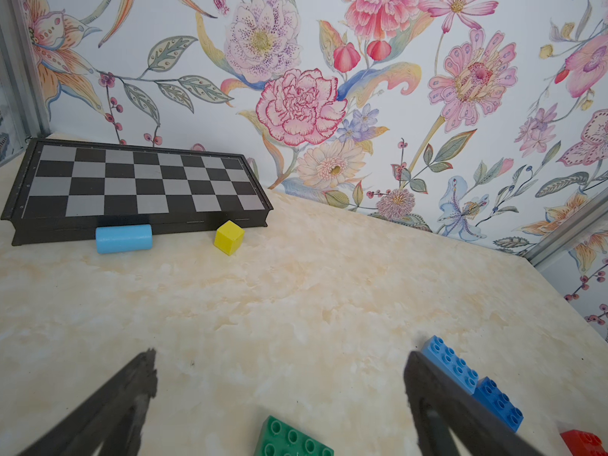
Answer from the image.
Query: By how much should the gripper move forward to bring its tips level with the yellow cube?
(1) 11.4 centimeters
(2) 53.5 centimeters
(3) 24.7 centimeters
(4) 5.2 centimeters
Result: (3) 24.7 centimeters
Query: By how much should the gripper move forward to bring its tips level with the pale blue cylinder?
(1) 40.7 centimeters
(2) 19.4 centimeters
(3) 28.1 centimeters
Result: (2) 19.4 centimeters
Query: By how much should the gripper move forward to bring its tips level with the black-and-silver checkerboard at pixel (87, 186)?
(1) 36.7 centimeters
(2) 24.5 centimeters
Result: (2) 24.5 centimeters
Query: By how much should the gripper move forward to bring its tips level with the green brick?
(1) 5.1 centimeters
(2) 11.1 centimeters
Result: (1) 5.1 centimeters
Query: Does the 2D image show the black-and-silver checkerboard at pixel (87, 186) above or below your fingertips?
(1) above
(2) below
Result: (1) above
